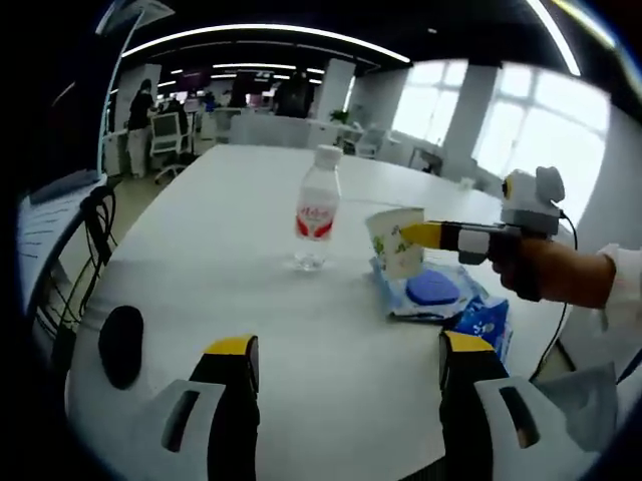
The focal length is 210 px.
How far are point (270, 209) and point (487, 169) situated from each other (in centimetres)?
286.0

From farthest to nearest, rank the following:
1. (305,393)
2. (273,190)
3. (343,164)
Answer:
(343,164), (273,190), (305,393)

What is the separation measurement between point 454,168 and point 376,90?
444.8 centimetres

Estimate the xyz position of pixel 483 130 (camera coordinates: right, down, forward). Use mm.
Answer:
(1919, -1583, 2116)

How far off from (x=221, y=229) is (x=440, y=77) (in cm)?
418.7

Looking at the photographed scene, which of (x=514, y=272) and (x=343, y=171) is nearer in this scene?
(x=514, y=272)

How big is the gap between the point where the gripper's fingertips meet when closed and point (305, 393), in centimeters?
11.1

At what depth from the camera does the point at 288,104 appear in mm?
2129

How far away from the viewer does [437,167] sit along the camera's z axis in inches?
104.67

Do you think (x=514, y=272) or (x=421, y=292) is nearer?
(x=514, y=272)

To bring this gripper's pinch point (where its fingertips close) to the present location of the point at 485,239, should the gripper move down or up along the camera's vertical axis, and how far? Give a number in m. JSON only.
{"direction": "up", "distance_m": 0.057}

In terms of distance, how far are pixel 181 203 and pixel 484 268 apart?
748 mm

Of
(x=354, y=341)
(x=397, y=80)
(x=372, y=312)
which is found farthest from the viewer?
(x=397, y=80)

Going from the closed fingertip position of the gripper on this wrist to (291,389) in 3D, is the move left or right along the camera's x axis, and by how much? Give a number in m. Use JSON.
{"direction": "left", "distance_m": 0.048}

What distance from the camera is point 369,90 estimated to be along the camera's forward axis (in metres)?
4.57

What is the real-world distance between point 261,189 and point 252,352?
0.49 m

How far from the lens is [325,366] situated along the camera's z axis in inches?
7.97

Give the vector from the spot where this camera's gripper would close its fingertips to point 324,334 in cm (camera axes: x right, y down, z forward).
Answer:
(-1.8, 5.3, 11.2)

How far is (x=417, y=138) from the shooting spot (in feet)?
10.87

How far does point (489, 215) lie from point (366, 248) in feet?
2.88

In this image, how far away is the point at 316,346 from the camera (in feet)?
0.72

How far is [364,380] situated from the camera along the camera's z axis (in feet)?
0.64

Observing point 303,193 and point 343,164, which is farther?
point 343,164

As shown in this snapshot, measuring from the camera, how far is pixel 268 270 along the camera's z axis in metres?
0.30

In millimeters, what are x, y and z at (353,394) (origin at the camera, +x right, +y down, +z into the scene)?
(12, 152, 181)

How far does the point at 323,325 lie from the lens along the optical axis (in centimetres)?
24.7

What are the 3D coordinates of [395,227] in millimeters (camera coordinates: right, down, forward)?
(61, -21, 238)
